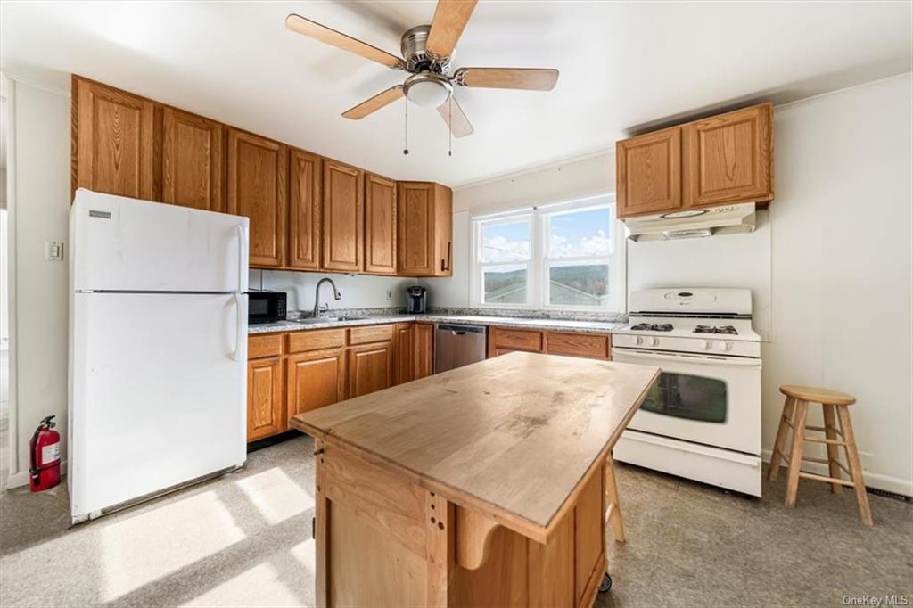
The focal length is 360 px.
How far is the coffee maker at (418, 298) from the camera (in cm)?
435.5
